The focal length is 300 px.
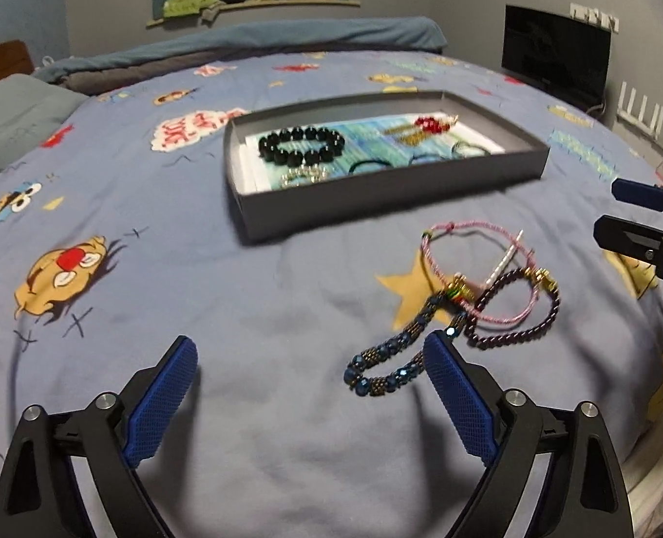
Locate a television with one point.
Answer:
(554,56)

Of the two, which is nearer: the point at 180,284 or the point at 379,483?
the point at 379,483

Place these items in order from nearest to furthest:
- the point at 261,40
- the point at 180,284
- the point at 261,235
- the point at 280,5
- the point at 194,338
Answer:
the point at 194,338 → the point at 180,284 → the point at 261,235 → the point at 261,40 → the point at 280,5

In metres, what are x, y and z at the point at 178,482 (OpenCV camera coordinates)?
(-0.061, 0.090, 0.089)

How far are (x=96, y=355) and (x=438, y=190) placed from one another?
0.245 metres

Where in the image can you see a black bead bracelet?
(303, 143)

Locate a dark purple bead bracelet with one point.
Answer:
[524,323]

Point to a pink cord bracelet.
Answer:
(466, 230)

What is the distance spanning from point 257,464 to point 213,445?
20 mm

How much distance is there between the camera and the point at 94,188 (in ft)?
0.812

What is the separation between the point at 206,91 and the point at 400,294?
62.8 cm

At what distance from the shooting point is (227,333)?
136 mm

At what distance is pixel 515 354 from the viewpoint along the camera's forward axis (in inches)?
5.36

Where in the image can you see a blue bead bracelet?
(394,362)

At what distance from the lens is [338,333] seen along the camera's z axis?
0.464 feet

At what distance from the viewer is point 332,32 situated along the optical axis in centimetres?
93.6

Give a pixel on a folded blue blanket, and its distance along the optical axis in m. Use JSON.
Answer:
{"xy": [261, 35], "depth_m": 0.880}

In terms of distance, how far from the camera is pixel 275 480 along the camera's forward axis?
0.096 metres

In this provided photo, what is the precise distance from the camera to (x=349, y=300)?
155 mm

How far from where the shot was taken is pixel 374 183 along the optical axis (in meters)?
0.189

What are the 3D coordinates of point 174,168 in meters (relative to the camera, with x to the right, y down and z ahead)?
(-0.161, -0.103, 0.266)

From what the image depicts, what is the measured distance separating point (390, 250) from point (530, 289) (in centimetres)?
9.6
